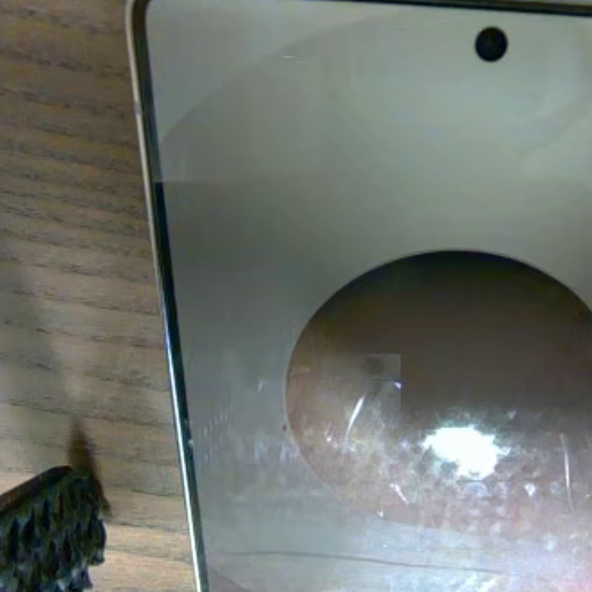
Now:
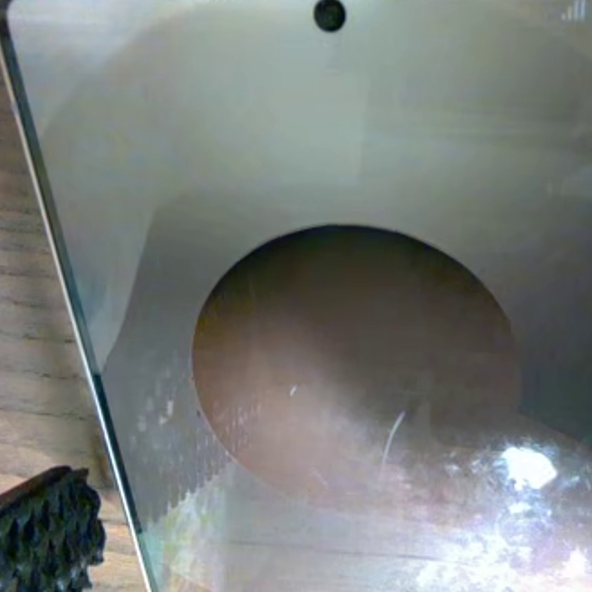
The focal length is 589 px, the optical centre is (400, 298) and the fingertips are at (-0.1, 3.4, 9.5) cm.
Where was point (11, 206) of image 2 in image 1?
[98, 204]
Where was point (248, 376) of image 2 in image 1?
[342, 392]
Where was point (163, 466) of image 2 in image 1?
[239, 476]
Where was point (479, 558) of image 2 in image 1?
[542, 572]
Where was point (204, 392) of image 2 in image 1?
[295, 406]
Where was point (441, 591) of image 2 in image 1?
out of view
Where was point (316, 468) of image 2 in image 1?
[398, 484]
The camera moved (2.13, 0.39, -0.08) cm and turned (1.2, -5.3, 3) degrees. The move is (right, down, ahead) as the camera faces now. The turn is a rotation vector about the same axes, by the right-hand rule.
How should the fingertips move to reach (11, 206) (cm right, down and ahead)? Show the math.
Same point in image 1: (98, 204)
Lens distortion: small
Without the rotation = (98, 204) rotated by (-1.2, 5.3, -3) degrees = (161, 234)
Parallax in x = 161 - 11 = 150 px
Pixels from centre = 161 - 400 = -239 px
Depth = (focal length * move right - pixels from centre * move ahead) / parallax = (589 * 2.13 - (-239) * (-0.08)) / 150 = (1254.57 - 19.12) / 150 = 1235.45 / 150 = 8.2 cm
Right of the camera = (x - centre x) * depth / focal length = (11 - 400) * 8.2 / 589 = -5.4 cm
Down from the camera = (y - centre y) * depth / focal length = (206 - 298) * 8.2 / 589 = -1.3 cm
Offset = (right, down, depth) - fingertips = (-5.4, -1.3, 8.2) - (-0.1, 3.4, 9.5) = (-5.3, -4.7, -1.3) cm
Between the fingers? no
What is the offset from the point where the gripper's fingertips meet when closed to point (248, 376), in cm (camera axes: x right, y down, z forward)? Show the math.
Same point in image 1: (342, 392)
Lens distortion: small
Without the rotation = (342, 392) rotated by (-1.2, 5.3, -3) degrees = (402, 406)
Parallax in x = 402 - 248 = 154 px
Pixels from centre = 402 - 400 = 2 px
Depth = (focal length * move right - pixels from centre * move ahead) / parallax = (589 * 2.13 - 2 * (-0.08)) / 154 = (1254.57 - (-0.16)) / 154 = 1254.73 / 154 = 8.1 cm
Right of the camera = (x - centre x) * depth / focal length = (248 - 400) * 8.1 / 589 = -2.1 cm
Down from the camera = (y - centre y) * depth / focal length = (376 - 298) * 8.1 / 589 = 1.1 cm
Offset = (right, down, depth) - fingertips = (-2.1, 1.1, 8.1) - (-0.1, 3.4, 9.5) = (-2.0, -2.3, -1.4) cm
Between the fingers? no
